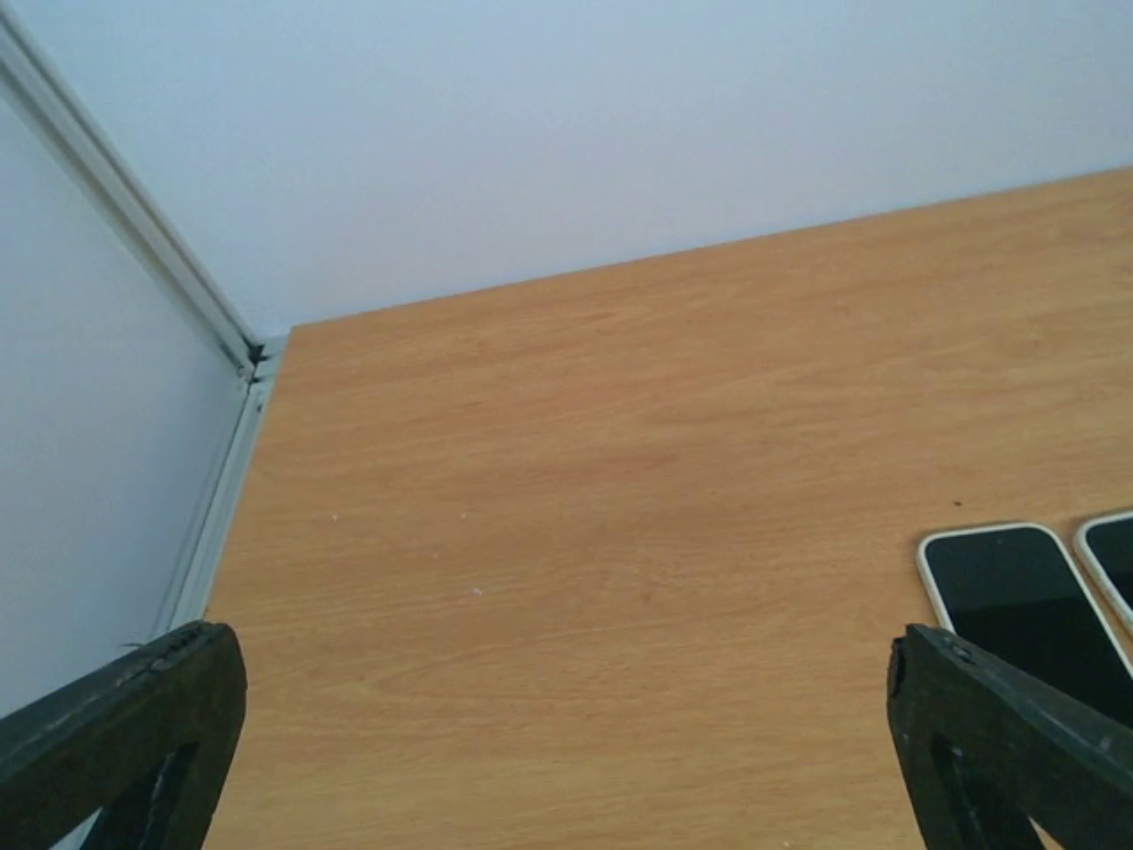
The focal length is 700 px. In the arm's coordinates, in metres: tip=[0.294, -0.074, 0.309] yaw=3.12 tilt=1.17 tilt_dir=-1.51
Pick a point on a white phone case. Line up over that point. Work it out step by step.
White phone case: at (1084, 549)
Spot straight below the gripper: below the image
Error right in the image ≈ 0.236 m
Error up in the image ≈ 0.161 m
Image right, in the arm's axes = (cos(yaw), sin(yaw)) = (cos(3.12), sin(3.12)) = (-1.000, 0.022)
Image up, in the arm's axes = (-sin(yaw), cos(yaw)) = (-0.022, -1.000)
Move = error right × image right + error up × image up = 0.236 × (-1.000, 0.022) + 0.161 × (-0.022, -1.000) = (-0.240, -0.156) m
Target = tip + move = (0.294, -0.074) + (-0.240, -0.156) = (0.054, -0.230) m
Length of the move = √((-0.240)² + (-0.156)²) = 0.286 m
Lined up before moving (within 0.02 m)? 0.286 ≥ 0.02, so no
